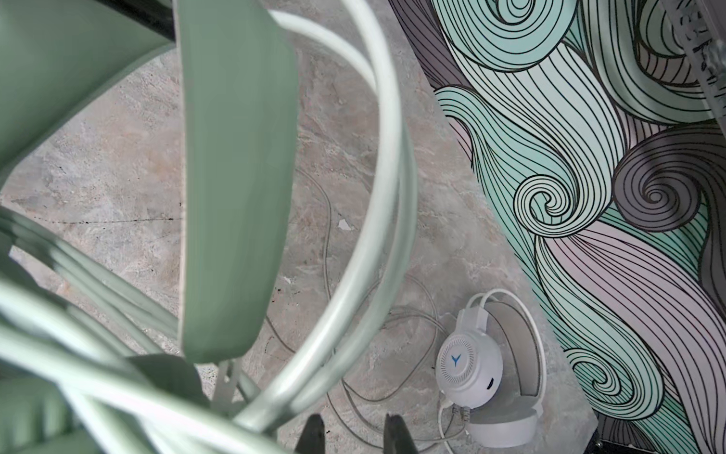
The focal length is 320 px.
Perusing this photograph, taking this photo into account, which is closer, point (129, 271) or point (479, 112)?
point (129, 271)

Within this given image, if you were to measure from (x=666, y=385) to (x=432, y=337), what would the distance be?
41.2cm

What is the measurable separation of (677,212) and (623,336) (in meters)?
0.224

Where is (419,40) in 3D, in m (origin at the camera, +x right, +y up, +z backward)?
(0.108, 0.337, -0.658)

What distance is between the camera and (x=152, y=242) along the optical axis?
0.348 metres

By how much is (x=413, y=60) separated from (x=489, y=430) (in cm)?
59.0

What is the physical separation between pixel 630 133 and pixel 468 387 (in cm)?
40.0

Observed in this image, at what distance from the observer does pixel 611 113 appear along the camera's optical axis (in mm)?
482

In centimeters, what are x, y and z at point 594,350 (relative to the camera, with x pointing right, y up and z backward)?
(43.4, -21.9, -61.3)

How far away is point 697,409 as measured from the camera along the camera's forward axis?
1.704 feet

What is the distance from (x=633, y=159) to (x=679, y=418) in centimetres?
42.2

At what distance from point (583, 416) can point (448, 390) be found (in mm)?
384

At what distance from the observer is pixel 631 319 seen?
0.551m

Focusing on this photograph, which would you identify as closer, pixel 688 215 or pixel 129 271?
pixel 129 271

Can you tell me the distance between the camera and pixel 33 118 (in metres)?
0.123

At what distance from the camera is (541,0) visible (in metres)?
0.499

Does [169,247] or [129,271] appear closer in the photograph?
[129,271]

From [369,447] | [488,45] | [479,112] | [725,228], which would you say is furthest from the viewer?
[479,112]

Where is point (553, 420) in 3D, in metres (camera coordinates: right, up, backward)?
(0.342, -0.327, -0.578)

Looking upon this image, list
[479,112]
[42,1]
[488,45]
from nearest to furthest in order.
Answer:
[42,1] < [488,45] < [479,112]

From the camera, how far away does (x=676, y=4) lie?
29.2cm

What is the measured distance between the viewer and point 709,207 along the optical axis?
438 millimetres

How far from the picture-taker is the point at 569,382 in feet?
2.046
